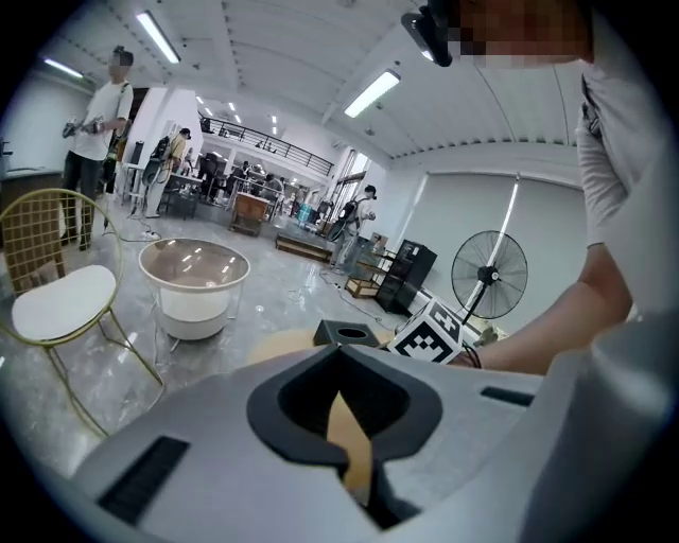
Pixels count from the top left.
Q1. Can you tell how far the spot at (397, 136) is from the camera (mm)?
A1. Its depth is about 2531 mm.

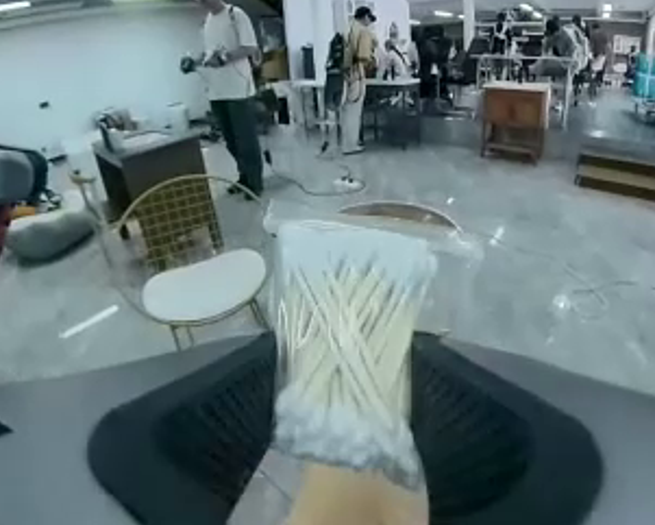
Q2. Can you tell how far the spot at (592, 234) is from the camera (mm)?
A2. Its depth is about 1767 mm.

